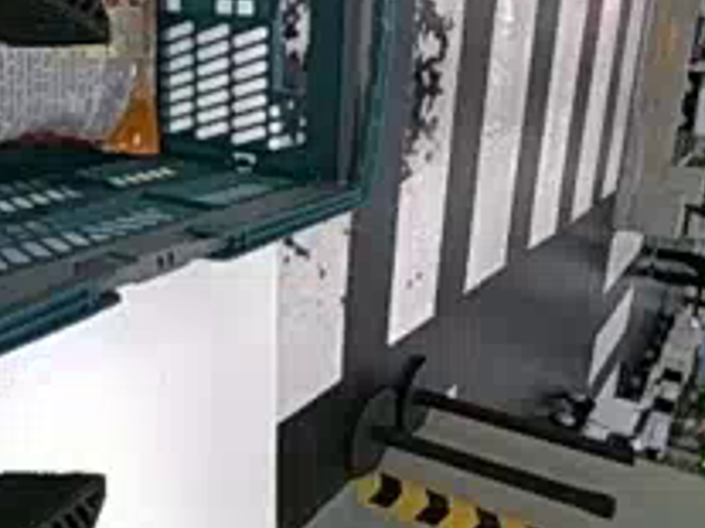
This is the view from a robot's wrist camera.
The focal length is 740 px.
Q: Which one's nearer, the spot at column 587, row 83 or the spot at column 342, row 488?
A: The spot at column 342, row 488
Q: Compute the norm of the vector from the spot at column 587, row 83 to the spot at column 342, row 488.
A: Roughly 308.7 centimeters
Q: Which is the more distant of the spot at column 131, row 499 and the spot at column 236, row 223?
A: The spot at column 131, row 499
